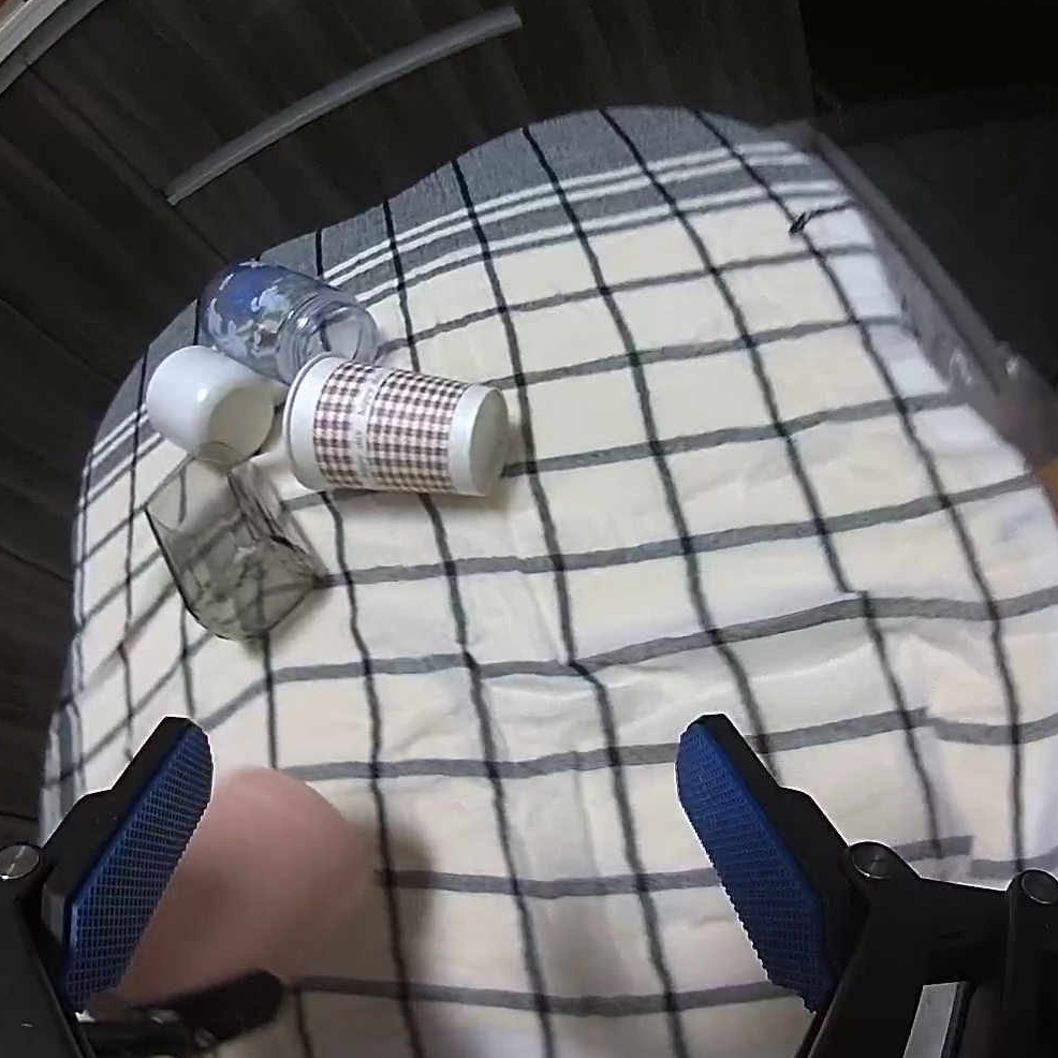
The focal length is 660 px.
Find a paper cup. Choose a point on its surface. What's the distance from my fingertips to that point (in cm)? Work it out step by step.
Where the fingertips would meet: at (449, 728), depth ≈ 12.9 cm
Paper cup: at (358, 425), depth ≈ 30.2 cm
Forward = object depth - fingertip depth = 30.2 - 12.9 = 17.3 cm
Right of the fingertips ≈ -4.0 cm
Down from the fingertips ≈ -9.2 cm
Distance = √(forward² + right² + down²) = √(17.3² + (-4.0)² + (-9.2)²) = 20.0 cm
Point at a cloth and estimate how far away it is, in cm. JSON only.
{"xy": [746, 508], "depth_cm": 26.6}
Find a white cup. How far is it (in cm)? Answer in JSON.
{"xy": [209, 406], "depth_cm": 36.9}
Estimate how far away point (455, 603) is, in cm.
31.1
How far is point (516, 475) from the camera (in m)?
0.326
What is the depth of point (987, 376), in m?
0.534
